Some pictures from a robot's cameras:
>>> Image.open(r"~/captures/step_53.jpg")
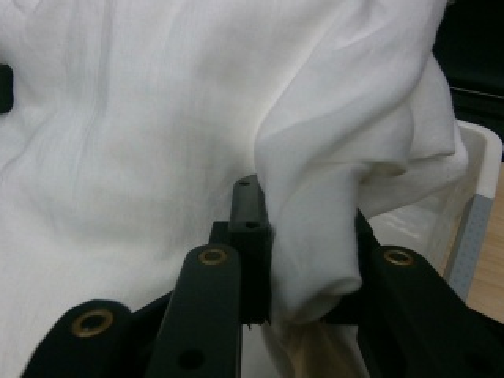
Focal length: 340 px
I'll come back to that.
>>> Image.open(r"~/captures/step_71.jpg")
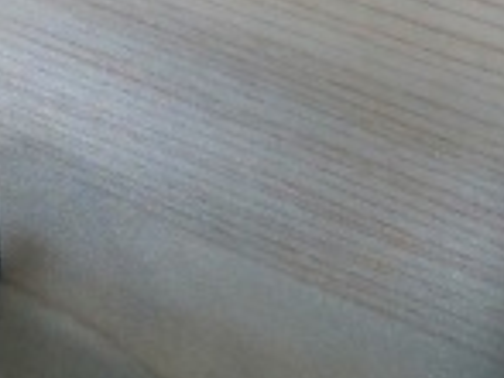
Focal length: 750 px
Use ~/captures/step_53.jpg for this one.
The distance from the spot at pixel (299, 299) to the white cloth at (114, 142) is 8.2 centimetres.
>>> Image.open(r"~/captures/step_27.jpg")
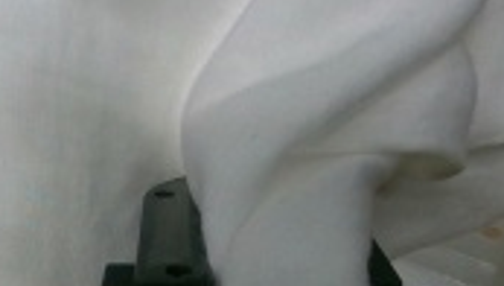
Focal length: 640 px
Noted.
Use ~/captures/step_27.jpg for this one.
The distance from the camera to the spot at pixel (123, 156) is 11.9 centimetres.
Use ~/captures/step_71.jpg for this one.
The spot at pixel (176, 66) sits 11.4 centimetres from the camera.
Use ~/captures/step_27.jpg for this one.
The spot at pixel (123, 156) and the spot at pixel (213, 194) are 3.5 centimetres apart.
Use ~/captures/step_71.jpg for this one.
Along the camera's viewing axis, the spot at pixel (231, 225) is 10.4 centimetres out.
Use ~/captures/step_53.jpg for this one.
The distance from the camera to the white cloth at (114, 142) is 11.6 centimetres.
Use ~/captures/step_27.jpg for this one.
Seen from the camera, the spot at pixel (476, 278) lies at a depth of 31.0 centimetres.
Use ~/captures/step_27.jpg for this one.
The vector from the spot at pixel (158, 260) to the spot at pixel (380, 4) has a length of 4.5 centimetres.
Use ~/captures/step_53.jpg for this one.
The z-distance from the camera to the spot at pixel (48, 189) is 11.7 centimetres.
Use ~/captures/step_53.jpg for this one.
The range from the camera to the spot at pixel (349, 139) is 7.9 centimetres.
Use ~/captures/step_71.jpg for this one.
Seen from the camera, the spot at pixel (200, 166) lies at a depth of 10.7 centimetres.
